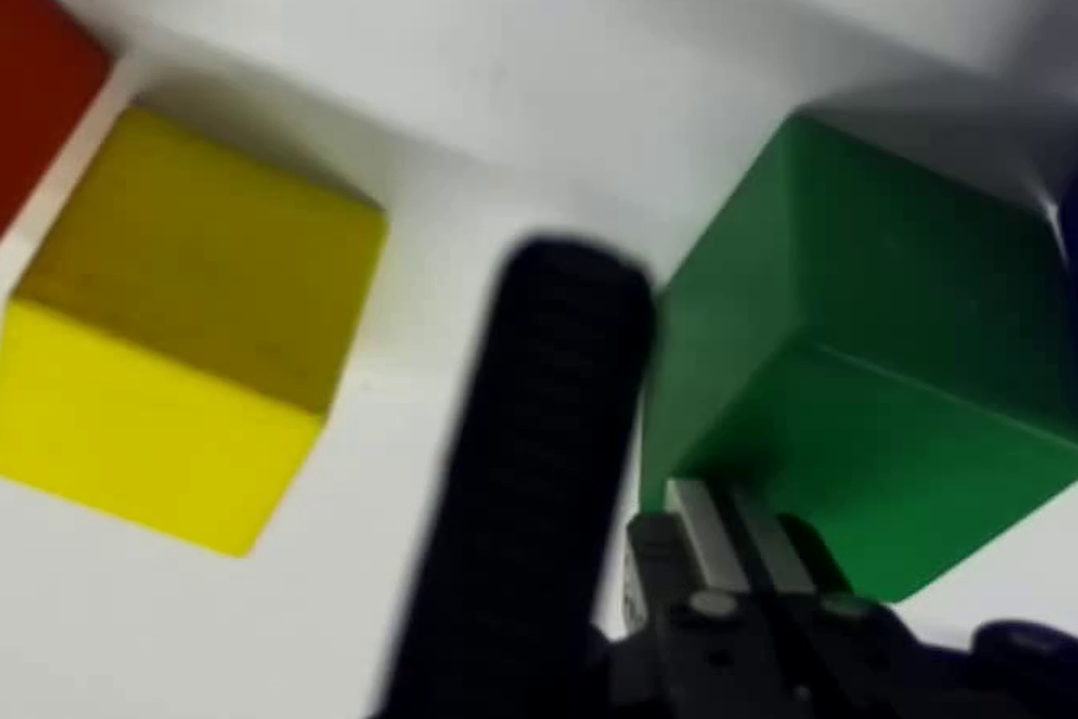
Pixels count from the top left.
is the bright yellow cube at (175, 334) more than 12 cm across No
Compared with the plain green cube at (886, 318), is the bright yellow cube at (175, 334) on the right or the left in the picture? left
